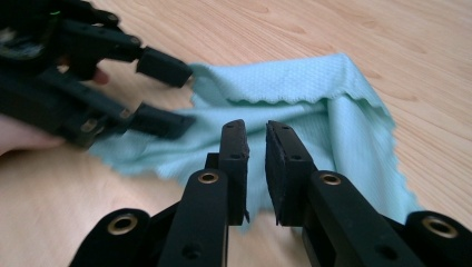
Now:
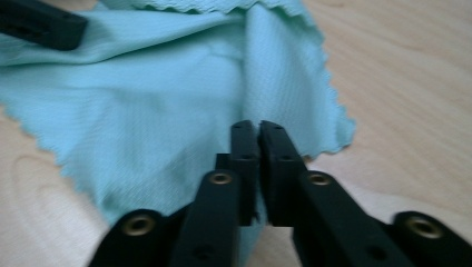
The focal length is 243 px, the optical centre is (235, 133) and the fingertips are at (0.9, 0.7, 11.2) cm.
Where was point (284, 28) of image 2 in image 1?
[364, 117]
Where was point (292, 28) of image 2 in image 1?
[370, 117]
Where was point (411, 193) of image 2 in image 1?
out of view
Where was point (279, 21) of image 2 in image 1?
[361, 111]
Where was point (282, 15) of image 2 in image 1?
[363, 106]
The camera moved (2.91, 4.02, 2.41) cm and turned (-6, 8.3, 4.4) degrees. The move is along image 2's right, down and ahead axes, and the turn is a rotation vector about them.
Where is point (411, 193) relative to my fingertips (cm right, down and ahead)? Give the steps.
Match in image 1: out of view, so can't triangulate
Depth ≈ 12.6 cm
Right of the camera = (x - centre x) × depth / focal length = (411 - 235) × 12.6 / 243 = 9.1 cm
Down from the camera = (y - centre y) × depth / focal length = (193 - 133) × 12.6 / 243 = 3.1 cm
Offset = (right, down, depth) - fingertips = (9.1, 3.1, 12.6) - (0.9, 0.7, 11.2) = (8.2, 2.4, 1.4) cm
Between the fingers? no
